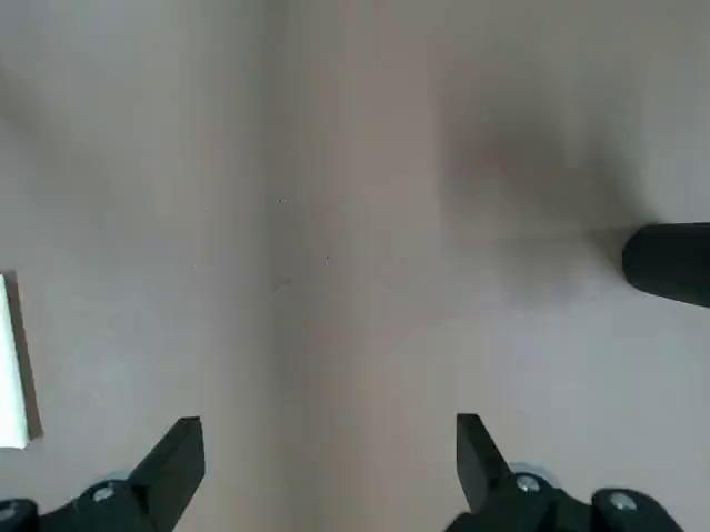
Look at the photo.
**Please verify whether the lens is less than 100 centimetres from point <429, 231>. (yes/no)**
Yes.

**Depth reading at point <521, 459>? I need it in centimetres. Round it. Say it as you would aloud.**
Sixty-one centimetres.

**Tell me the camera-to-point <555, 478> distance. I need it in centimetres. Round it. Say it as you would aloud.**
Sixty-one centimetres.

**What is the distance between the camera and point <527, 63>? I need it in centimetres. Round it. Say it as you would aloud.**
Fifty-six centimetres.

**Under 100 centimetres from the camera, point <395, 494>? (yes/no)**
Yes.

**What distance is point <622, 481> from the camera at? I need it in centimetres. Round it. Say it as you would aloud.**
Sixty-one centimetres.

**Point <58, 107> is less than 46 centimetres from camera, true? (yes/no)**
No.

